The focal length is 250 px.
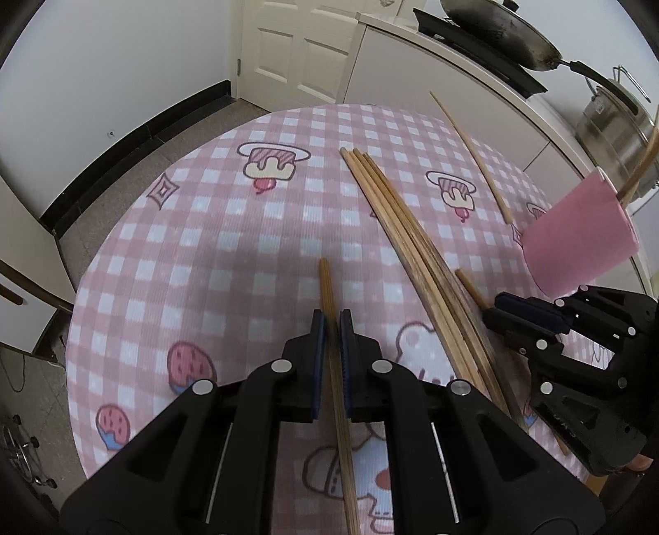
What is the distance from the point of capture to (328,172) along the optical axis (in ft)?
0.573

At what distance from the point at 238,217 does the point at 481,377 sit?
0.182 m

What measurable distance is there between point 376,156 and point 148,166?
1262mm

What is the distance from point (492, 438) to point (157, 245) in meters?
0.177

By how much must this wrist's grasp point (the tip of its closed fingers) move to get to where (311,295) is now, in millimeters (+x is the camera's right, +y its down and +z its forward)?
(-10, -13, 2)

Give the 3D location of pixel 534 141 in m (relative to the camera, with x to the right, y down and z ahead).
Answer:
(0.343, -0.189, 0.295)

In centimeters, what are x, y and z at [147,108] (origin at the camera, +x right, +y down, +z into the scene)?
(-95.4, -75.4, 89.5)

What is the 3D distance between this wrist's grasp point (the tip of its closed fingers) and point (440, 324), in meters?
0.064

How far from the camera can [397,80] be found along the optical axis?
374mm

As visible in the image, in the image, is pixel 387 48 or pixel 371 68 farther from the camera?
pixel 371 68

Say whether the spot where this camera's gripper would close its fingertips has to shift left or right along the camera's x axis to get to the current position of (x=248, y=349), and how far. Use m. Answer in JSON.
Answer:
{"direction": "left", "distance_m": 0.040}

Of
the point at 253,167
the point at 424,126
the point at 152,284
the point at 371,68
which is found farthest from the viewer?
the point at 371,68

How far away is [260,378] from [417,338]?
93 mm

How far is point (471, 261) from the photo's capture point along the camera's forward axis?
0.166 metres

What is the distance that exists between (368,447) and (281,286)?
0.097 metres

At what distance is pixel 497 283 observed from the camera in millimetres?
162

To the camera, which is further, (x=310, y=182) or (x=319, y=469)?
(x=310, y=182)

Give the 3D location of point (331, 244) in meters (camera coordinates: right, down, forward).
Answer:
(0.000, -0.006, 0.149)

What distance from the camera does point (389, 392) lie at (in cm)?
6.7

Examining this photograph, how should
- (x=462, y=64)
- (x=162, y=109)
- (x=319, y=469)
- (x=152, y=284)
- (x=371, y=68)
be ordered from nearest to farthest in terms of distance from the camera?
(x=319, y=469), (x=152, y=284), (x=462, y=64), (x=371, y=68), (x=162, y=109)

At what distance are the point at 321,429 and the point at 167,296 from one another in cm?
10.4

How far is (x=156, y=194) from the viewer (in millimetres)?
139

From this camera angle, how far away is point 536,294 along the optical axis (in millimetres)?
169

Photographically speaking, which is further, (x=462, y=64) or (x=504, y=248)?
(x=462, y=64)

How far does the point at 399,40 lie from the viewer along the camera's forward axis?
31.0 cm

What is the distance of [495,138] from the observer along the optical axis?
0.341m

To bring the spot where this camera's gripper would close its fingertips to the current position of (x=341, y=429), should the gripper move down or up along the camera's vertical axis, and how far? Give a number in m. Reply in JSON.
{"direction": "down", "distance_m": 0.050}
